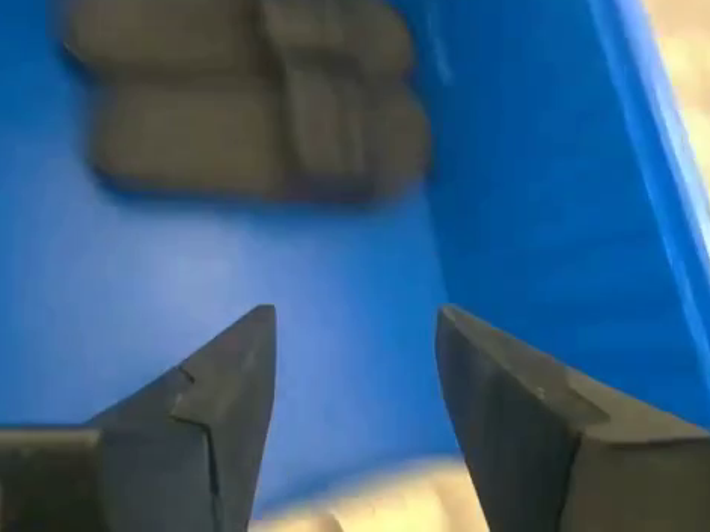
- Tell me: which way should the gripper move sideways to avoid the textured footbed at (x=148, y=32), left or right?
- Right.
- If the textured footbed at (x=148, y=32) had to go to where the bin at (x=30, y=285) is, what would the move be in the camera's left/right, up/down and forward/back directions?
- 2.8 inches left, 7.2 inches down and 1.0 inches back.
